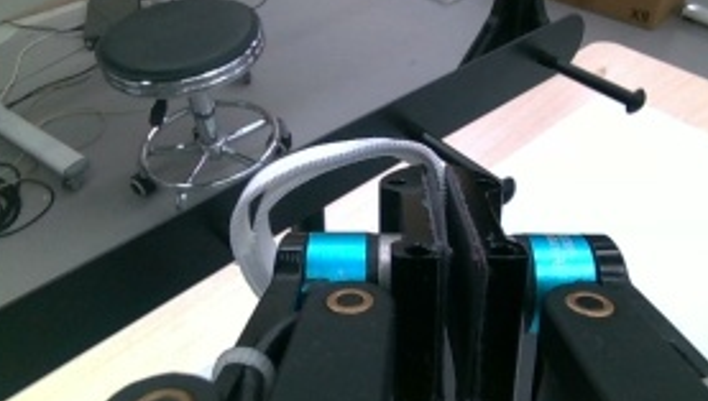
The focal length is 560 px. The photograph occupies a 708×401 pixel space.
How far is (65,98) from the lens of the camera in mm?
1727

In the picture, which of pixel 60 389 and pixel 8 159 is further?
pixel 8 159

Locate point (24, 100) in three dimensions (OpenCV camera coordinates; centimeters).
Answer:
(-100.1, -30.4, 172.6)

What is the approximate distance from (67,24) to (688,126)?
2.180 m

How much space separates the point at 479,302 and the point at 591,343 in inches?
0.73

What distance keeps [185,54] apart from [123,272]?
95.7cm

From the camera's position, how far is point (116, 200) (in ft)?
4.566

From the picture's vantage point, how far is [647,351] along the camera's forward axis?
60 mm

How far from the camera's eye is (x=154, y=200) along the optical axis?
1383mm

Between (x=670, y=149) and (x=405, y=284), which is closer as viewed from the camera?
(x=405, y=284)

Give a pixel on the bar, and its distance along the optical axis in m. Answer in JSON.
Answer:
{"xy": [397, 116], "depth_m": 0.169}

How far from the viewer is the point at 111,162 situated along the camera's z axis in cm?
149.1

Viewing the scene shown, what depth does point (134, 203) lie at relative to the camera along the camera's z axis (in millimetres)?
1379

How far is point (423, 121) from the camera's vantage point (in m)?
0.177

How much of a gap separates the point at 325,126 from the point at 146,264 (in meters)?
1.437

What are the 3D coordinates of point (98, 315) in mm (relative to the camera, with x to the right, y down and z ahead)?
(-61, 27, 136)

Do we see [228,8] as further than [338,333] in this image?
Yes

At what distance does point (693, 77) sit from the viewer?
525 millimetres
